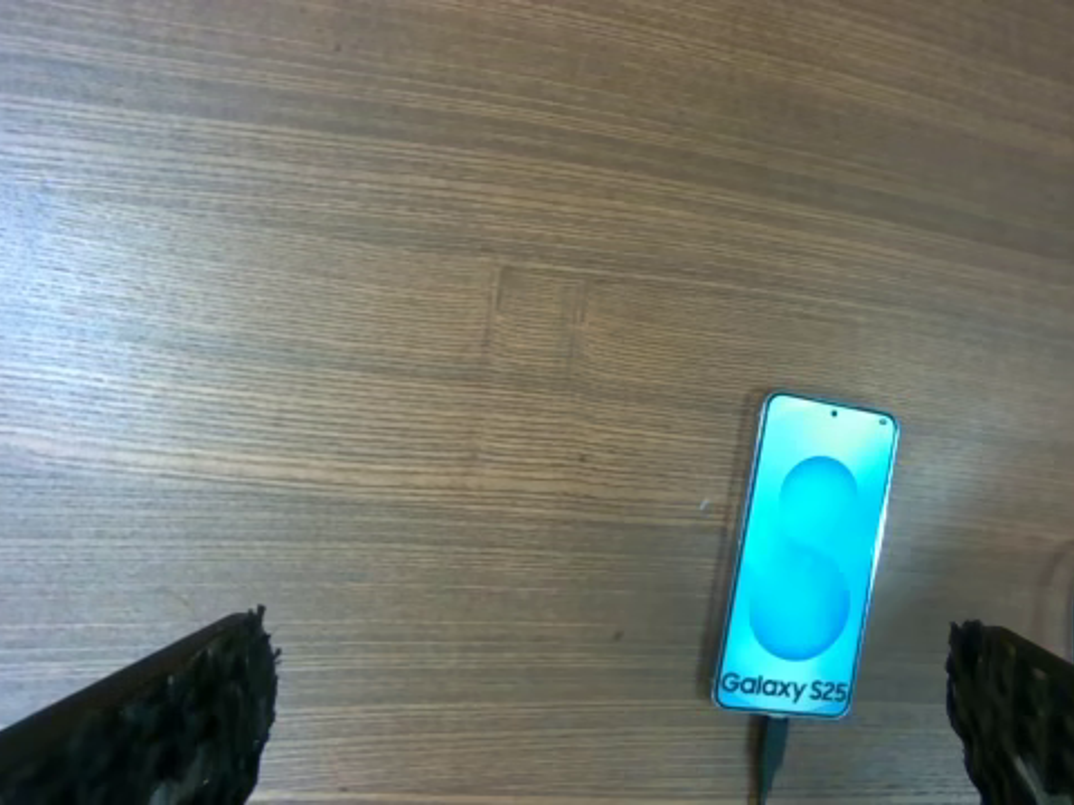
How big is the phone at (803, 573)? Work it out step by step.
Real span ≈ 14.5 cm
Endpoints: (781, 714), (832, 403)
Apparent span = √((832 - 781)² + (714 - 403)²) = 315 px
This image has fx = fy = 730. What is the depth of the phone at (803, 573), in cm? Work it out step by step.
Distance = focal length × real span / apparent span = 730 × 14.5 / 315 = 33.6 cm
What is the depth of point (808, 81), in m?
0.340
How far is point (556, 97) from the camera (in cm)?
30.9
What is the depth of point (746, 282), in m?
0.333
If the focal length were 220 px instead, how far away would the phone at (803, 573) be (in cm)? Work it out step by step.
Distance = focal length × real span / apparent span = 220 × 14.5 / 315 = 10.1 cm
